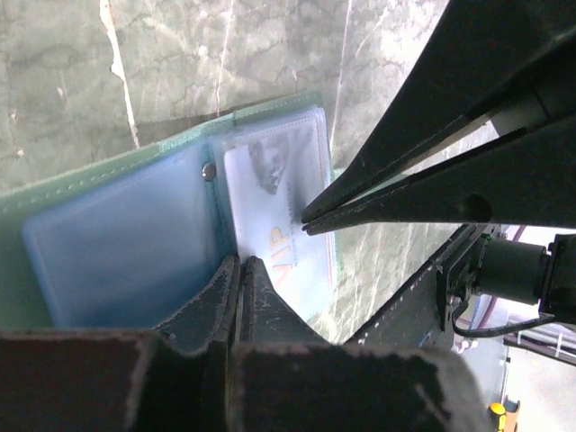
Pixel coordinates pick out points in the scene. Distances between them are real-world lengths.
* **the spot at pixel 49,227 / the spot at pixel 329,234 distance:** 12.0 centimeters
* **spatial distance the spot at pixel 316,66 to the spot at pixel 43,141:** 12.8 centimeters
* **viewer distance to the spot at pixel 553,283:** 37.4 centimeters
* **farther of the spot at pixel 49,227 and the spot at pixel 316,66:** the spot at pixel 316,66
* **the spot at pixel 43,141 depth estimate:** 10.0 centimeters
